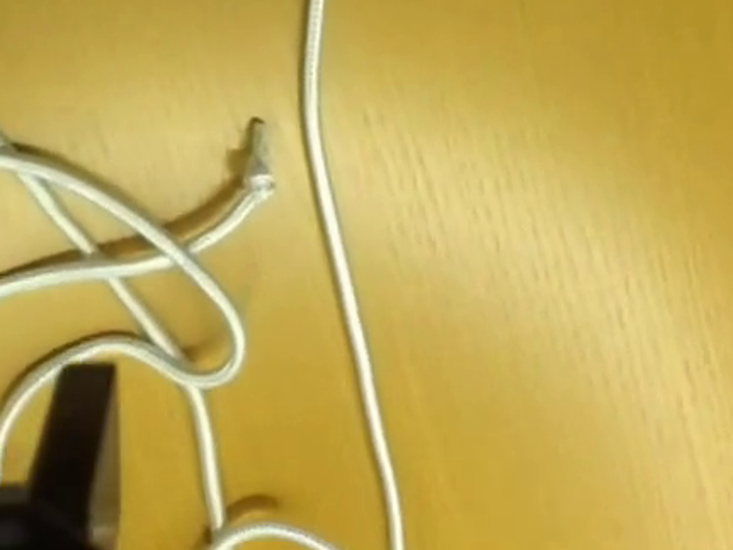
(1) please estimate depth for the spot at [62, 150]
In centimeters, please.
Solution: 40.4 centimeters
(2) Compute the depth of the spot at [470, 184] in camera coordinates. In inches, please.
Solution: 17.9 inches
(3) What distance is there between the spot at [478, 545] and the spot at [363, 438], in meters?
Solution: 0.069 meters
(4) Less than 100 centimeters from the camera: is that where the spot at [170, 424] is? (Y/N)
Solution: Y
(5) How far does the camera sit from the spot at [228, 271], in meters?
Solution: 0.435 meters
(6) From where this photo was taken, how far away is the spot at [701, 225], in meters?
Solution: 0.491 meters
